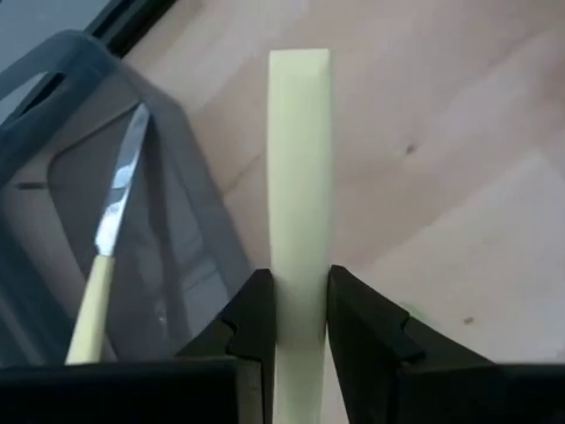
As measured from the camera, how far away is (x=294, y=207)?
101mm

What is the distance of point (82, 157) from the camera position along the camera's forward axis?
26.5 cm

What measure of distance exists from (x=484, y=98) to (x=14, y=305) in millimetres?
321

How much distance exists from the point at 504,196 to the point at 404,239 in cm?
5.5

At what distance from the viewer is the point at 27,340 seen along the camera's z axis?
249 millimetres

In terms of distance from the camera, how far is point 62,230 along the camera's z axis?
0.27m

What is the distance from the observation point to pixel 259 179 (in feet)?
0.77

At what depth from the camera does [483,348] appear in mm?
211

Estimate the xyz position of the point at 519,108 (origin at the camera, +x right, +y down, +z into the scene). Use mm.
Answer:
(122, -53, 201)

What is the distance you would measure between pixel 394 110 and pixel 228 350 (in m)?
0.19

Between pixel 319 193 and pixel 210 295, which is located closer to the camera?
pixel 319 193

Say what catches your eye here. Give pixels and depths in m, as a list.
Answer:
- cream-handled knife [299, 141]: 0.102 m

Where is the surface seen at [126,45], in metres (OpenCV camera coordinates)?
(-0.103, -0.110, 0.246)

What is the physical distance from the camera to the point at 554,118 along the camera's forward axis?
198 mm

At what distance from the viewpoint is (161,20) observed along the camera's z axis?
24.5 centimetres

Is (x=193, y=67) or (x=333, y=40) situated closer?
(x=333, y=40)

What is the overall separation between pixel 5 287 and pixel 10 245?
33mm

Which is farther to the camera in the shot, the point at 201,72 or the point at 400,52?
the point at 201,72
